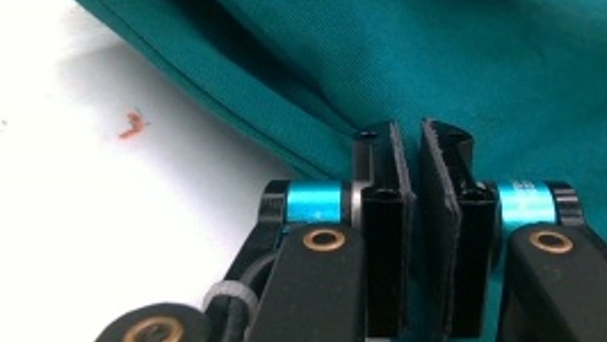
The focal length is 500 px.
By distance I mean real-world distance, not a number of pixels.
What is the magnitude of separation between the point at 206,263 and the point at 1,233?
5.4 centimetres

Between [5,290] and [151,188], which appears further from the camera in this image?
[151,188]

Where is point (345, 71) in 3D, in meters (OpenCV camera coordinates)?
(0.011, -0.026, 0.130)

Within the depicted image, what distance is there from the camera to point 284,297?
0.207 ft

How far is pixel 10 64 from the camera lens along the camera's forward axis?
18.3cm

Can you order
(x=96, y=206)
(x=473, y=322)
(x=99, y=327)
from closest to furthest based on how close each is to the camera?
1. (x=473, y=322)
2. (x=99, y=327)
3. (x=96, y=206)

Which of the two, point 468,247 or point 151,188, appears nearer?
point 468,247

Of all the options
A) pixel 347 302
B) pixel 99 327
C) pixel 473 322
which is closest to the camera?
pixel 347 302

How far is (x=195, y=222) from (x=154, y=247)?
0.040ft

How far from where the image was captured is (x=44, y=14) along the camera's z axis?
0.20 m

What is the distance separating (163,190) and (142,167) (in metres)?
0.01

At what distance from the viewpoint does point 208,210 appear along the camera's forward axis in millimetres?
143

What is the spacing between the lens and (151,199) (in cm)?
14.6

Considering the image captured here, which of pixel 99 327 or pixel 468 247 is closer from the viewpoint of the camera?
pixel 468 247

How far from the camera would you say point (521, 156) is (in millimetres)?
133

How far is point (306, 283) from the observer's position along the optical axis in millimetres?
65

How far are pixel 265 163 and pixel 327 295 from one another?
0.10 m

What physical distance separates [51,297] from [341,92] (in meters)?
0.09

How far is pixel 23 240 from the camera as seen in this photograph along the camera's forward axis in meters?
0.14

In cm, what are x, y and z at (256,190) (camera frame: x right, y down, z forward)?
(-1.3, 0.6, 14.8)

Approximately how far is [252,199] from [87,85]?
0.07m

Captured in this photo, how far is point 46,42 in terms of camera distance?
19.1cm

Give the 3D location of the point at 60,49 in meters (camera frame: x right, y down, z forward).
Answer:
(-0.087, -0.044, 0.189)
